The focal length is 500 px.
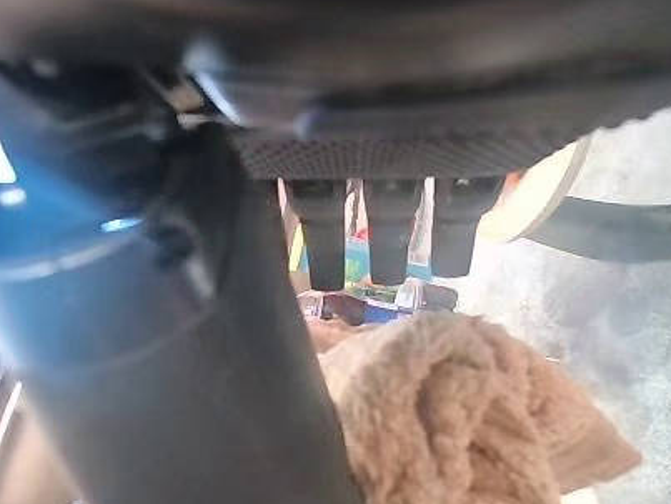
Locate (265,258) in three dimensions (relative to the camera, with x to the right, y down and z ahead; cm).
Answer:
(-0.9, 0.1, 6.1)

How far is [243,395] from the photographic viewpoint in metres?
0.059

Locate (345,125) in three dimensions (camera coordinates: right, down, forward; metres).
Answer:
(0.001, -0.014, 0.059)

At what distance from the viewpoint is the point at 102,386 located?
0.054 meters

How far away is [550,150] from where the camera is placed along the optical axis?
0.243 ft

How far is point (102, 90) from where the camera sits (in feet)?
0.172

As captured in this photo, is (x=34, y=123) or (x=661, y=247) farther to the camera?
(x=661, y=247)

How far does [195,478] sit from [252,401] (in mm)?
12

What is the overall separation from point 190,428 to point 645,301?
866 millimetres

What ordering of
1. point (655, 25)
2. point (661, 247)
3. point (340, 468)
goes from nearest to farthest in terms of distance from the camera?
point (655, 25), point (340, 468), point (661, 247)

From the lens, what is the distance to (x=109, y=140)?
0.053m

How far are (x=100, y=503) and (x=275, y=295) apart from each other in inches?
1.34

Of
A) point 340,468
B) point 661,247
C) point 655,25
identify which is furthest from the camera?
point 661,247

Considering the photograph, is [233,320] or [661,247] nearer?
[233,320]

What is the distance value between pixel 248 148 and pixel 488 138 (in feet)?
0.106

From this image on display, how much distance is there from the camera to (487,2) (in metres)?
0.047

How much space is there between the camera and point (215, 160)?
0.057 meters

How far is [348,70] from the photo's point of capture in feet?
0.169

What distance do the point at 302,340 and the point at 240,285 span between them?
0.014 meters

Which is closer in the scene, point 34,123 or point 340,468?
point 34,123

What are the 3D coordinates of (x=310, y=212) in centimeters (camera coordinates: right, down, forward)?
(-0.6, -0.9, 12.7)

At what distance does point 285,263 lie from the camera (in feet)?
0.216
